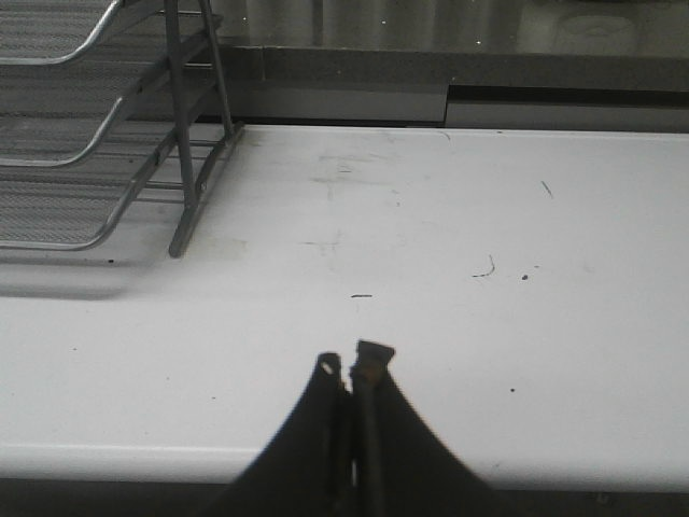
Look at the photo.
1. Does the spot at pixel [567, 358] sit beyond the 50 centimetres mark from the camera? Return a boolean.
False
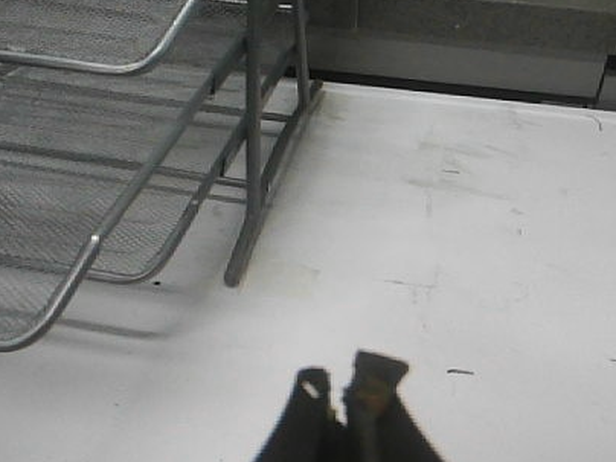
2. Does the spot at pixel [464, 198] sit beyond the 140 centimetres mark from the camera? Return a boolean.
False
